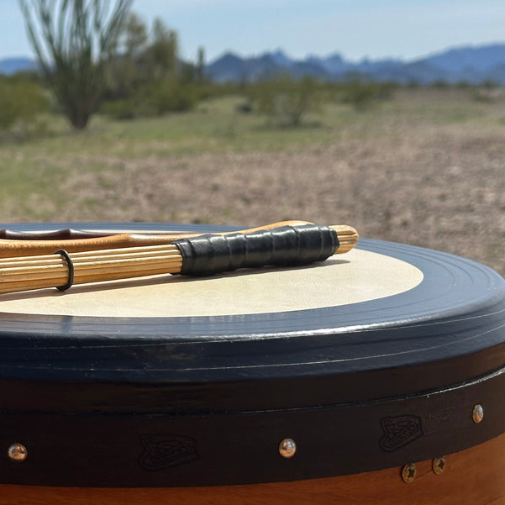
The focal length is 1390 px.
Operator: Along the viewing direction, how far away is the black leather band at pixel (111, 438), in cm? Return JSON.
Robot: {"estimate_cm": 61.4}
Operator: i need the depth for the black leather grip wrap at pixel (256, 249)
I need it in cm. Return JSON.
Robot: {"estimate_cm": 79.3}
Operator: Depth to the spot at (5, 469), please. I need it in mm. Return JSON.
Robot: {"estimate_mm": 620}
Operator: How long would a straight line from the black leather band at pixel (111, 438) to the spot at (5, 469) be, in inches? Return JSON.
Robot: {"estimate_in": 2.0}
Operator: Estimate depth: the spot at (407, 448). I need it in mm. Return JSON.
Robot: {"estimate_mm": 648}
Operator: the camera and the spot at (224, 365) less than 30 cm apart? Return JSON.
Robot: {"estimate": false}
